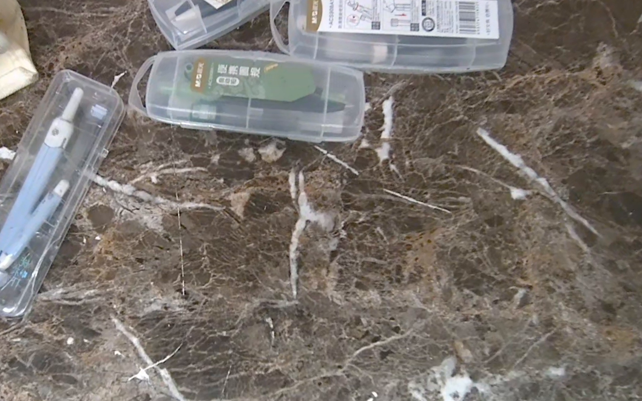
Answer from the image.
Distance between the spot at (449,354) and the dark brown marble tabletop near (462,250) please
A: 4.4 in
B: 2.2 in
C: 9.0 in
B
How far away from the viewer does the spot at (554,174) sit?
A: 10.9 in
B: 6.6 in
A
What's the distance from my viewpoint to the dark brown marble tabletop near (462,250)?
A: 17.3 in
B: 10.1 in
B
